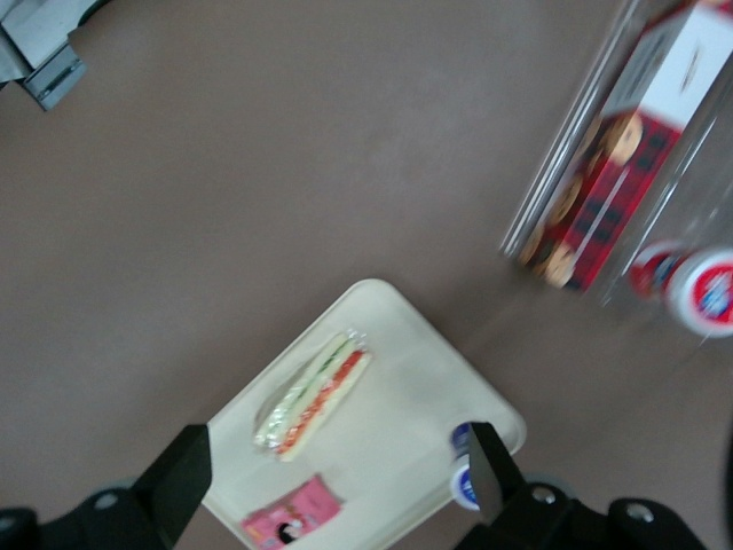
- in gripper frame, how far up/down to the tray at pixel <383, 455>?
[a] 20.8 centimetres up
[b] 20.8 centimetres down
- b
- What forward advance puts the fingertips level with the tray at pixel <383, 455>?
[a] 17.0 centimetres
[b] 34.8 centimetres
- b
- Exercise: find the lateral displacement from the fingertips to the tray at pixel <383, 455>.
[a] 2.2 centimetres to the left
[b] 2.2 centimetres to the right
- b
